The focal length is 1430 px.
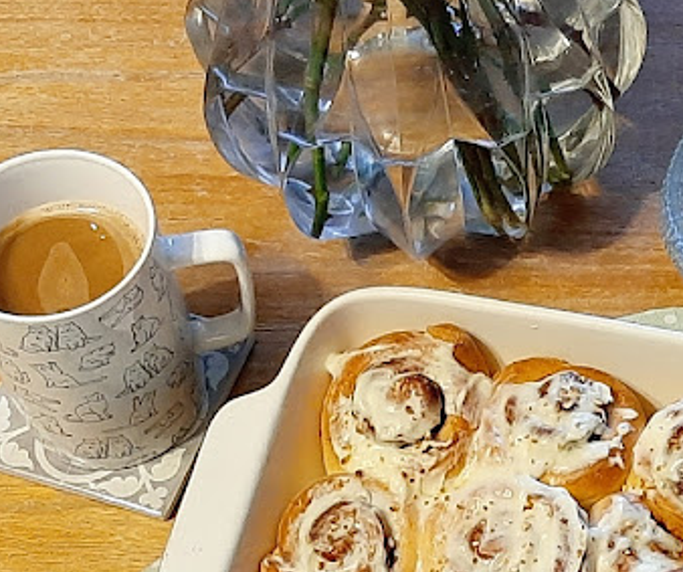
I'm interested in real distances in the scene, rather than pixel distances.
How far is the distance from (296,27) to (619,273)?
24 centimetres

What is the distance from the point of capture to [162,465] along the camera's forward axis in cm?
80

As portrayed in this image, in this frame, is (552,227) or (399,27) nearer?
(399,27)

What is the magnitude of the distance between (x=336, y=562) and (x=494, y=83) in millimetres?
256

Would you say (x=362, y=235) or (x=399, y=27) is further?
(x=362, y=235)

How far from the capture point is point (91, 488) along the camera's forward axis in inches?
31.2

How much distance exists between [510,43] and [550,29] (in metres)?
0.03

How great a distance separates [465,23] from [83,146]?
0.31m

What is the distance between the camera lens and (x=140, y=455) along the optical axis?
796 millimetres

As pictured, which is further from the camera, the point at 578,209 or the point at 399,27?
the point at 578,209

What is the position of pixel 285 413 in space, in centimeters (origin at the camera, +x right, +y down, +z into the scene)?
(-3, 6, 71)

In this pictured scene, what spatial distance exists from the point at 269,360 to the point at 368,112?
16 centimetres

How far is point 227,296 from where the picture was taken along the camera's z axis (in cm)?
85

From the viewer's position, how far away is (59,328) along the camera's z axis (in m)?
0.69

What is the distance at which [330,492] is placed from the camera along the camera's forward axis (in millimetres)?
693

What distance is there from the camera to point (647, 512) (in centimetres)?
68

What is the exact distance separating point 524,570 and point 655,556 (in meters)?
0.06

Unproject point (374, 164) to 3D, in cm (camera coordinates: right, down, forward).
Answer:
(2, -7, 79)

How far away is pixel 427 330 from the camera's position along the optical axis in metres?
0.73

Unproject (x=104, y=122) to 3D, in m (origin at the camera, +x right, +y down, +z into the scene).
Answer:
(-0.15, -0.10, 0.94)

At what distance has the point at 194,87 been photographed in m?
0.95
